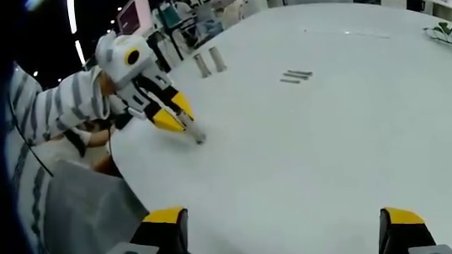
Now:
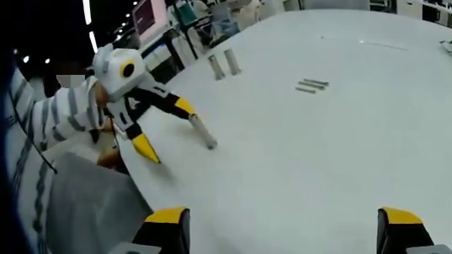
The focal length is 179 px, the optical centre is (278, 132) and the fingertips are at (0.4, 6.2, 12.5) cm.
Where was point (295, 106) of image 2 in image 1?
[281, 99]
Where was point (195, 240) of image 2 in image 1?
[192, 238]
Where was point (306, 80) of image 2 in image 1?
[291, 71]
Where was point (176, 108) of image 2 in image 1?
[172, 104]
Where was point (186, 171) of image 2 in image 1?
[177, 169]
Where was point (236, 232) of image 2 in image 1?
[232, 226]
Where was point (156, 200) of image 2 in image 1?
[150, 200]
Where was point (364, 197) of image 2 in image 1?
[359, 193]
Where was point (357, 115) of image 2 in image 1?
[342, 103]
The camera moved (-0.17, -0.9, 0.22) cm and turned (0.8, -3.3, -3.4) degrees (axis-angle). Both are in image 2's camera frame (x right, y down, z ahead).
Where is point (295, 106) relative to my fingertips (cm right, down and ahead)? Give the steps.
In image 1: (281, 99)
Lens distortion: small
With the camera's turn undone = (281, 99) rotated by (-0.8, 3.3, 3.4) degrees = (293, 102)
Shift in y = 102 - 106 = -4 px, too small to triangulate
Estimated depth ≈ 27.8 cm
Right of the camera = (x - centre x) × depth / focal length = (295 - 278) × 27.8 / 179 = 2.6 cm
Down from the camera = (y - centre y) × depth / focal length = (106 - 132) × 27.8 / 179 = -4.0 cm
From the fingertips = (right, down, depth) - fingertips = (2.6, -4.0, 27.8) - (0.4, 6.2, 12.5) = (2.2, -10.2, 15.3) cm
If I closed now, would that point be between the fingertips? no
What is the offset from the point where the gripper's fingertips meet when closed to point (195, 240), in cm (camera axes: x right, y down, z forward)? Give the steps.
In image 1: (192, 238)
Lens distortion: too large to triangulate
Estimated depth ≈ 16.0 cm
Right of the camera ≈ -9.4 cm
Down from the camera ≈ 12.4 cm
From the fingertips = (right, down, depth) - fingertips = (-9.4, 12.4, 16.0) - (0.4, 6.2, 12.5) = (-9.8, 6.2, 3.5) cm
If I closed now, would that point be between the fingertips? no
